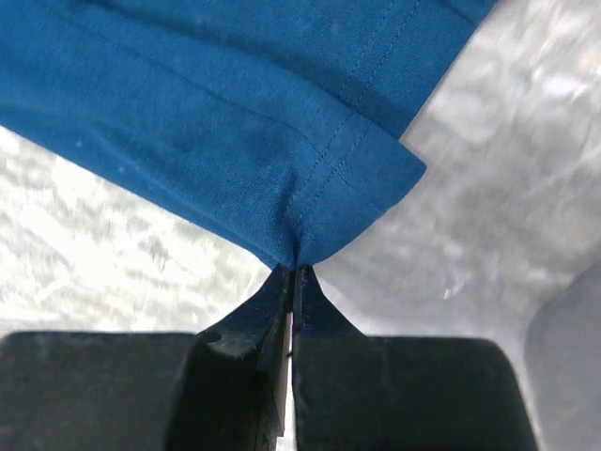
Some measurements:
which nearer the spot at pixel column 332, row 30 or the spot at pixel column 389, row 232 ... spot at pixel column 332, row 30
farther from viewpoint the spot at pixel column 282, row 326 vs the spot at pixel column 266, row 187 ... spot at pixel column 266, row 187
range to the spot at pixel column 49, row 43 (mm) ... 128
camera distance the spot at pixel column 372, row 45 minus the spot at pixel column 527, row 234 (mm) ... -26
